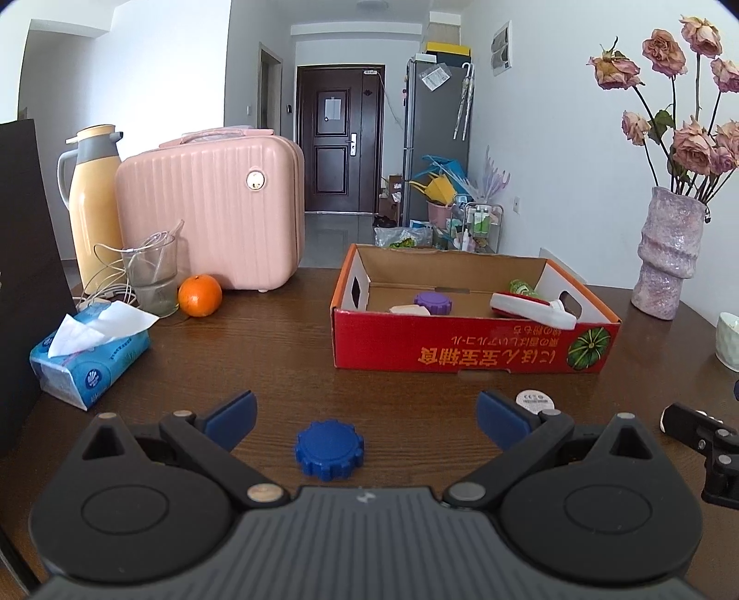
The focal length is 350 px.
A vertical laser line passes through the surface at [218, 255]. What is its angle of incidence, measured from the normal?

88 deg

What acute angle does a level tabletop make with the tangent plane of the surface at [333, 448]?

2 deg

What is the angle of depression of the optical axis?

25 deg

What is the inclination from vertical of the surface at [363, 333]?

4 deg

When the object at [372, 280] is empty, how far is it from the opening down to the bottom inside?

6.9 cm

